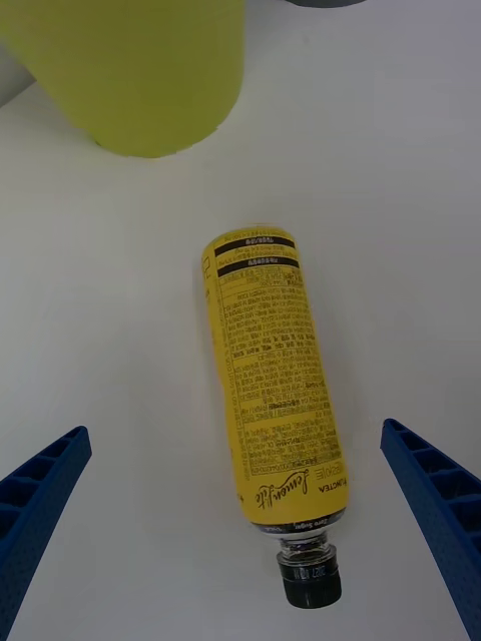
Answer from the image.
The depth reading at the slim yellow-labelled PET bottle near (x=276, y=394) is 20.6 centimeters.
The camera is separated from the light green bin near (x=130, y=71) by 24.3 centimeters.
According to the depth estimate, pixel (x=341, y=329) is 26.7 centimeters from the camera.
